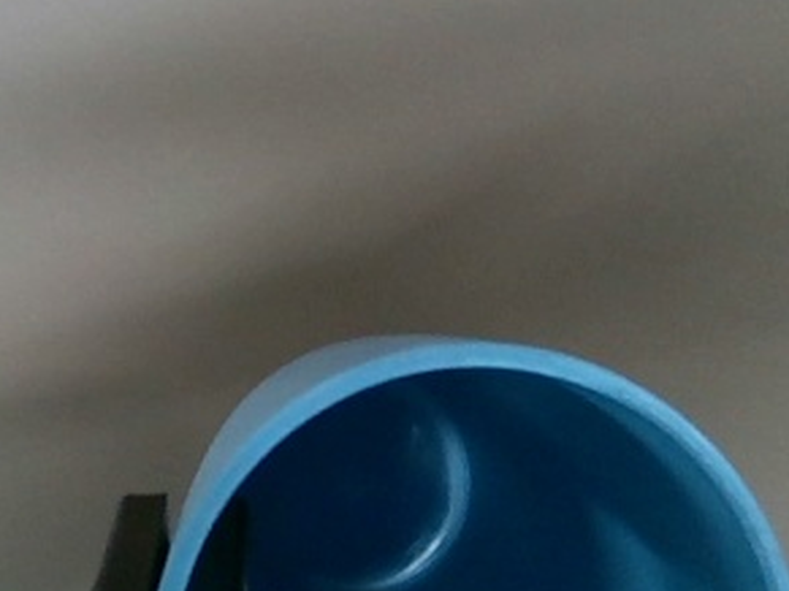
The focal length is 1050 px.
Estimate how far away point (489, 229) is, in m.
0.311
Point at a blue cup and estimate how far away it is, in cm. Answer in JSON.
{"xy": [497, 500], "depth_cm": 20.4}
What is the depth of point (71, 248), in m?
0.295
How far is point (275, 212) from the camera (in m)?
0.301
